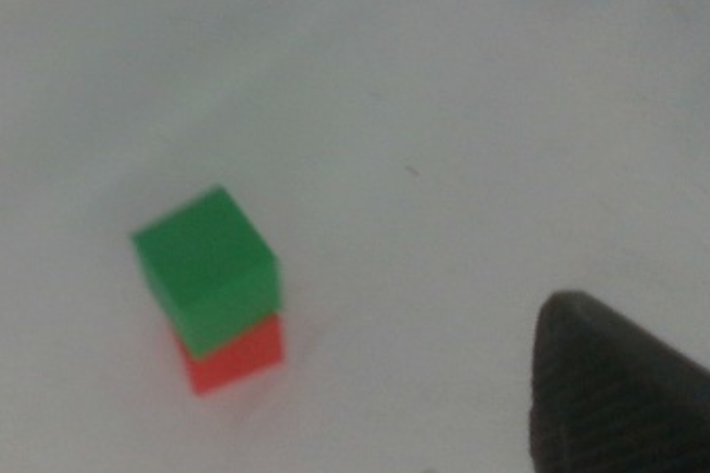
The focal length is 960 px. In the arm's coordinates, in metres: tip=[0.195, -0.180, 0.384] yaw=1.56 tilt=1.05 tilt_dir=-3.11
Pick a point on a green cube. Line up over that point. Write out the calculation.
Green cube: pixel (208, 260)
Where the gripper would land: below the image
Gap right in the image ≈ -0.033 m
Gap up in the image ≈ 0.184 m
Image right, in the arm's axes = (cos(yaw), sin(yaw)) = (cos(1.56), sin(1.56)) = (0.011, 1.000)
Image up, in the arm's axes = (-sin(yaw), cos(yaw)) = (-1.000, 0.011)
Move = gap right × image right + gap up × image up = -0.033 × (0.011, 1.000) + 0.184 × (-1.000, 0.011) = (-0.184, -0.031) m
Goal = tip + move = (0.195, -0.180) + (-0.184, -0.031) = (0.011, -0.211) m
Length of the move = √((-0.184)² + (-0.031)²) = 0.187 m
Lined up already (within 0.02 m)? 0.187 ≥ 0.02, so no
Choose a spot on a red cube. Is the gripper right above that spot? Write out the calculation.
Red cube: pixel (254, 351)
Where the gripper would land: below the image
Gap right in the image ≈ -0.018 m
Gap up in the image ≈ 0.176 m
Image right, in the arm's axes = (cos(yaw), sin(yaw)) = (cos(1.56), sin(1.56)) = (0.011, 1.000)
Image up, in the arm's axes = (-sin(yaw), cos(yaw)) = (-1.000, 0.011)
Move = gap right × image right + gap up × image up = -0.018 × (0.011, 1.000) + 0.176 × (-1.000, 0.011) = (-0.176, -0.016) m
Goal = tip + move = (0.195, -0.180) + (-0.176, -0.016) = (0.019, -0.196) m
Length of the move = √((-0.176)² + (-0.016)²) = 0.177 m
Lined up (within 0.02 m)? 0.177 ≥ 0.02, so no
